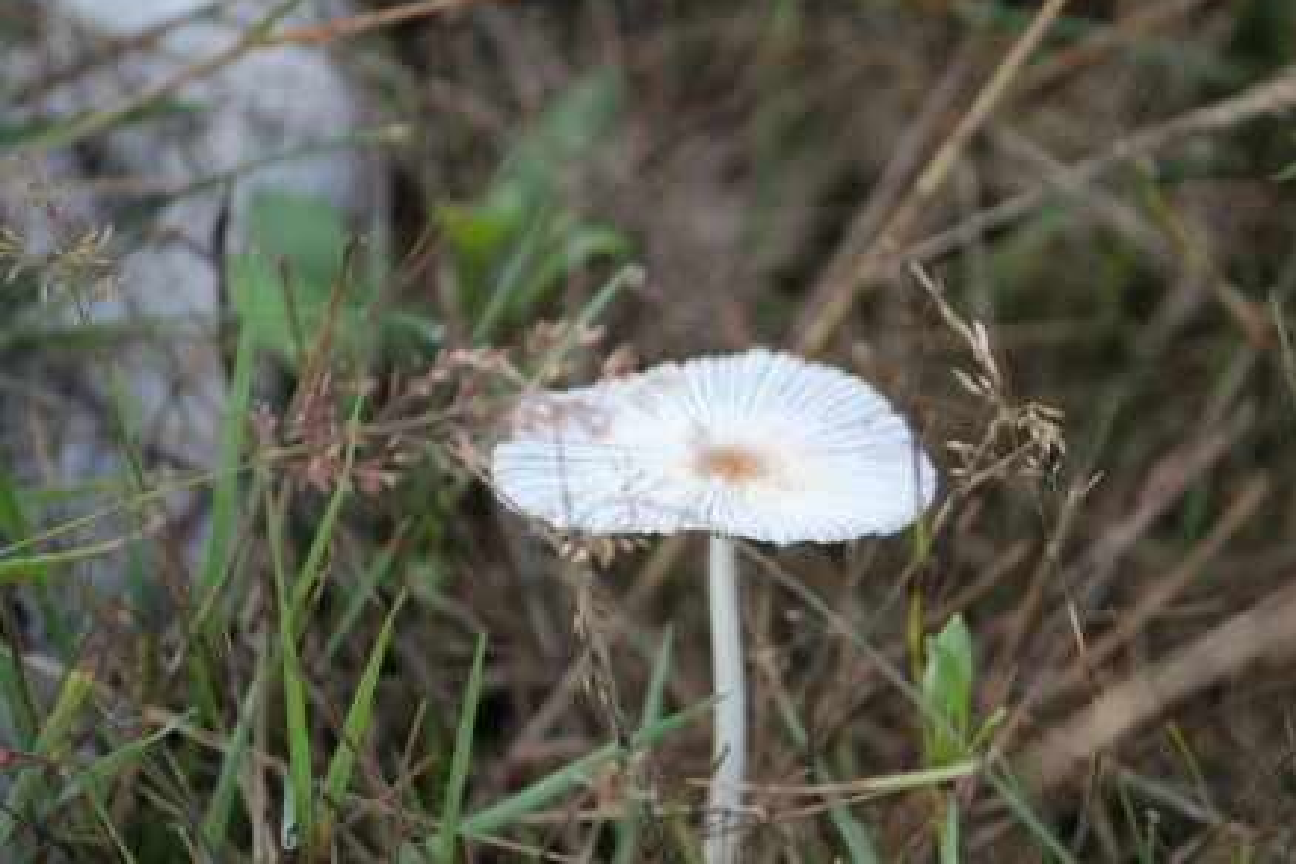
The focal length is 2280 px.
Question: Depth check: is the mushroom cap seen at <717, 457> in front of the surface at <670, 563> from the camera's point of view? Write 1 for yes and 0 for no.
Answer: 1

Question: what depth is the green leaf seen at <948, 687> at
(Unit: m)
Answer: 0.167m

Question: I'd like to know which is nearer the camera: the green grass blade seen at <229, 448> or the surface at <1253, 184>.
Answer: The green grass blade seen at <229, 448>

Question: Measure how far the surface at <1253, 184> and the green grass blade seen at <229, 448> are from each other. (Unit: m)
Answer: 0.131m

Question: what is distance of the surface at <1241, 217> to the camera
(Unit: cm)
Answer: 25.8cm

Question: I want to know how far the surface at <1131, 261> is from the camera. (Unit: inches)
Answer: 10.5in

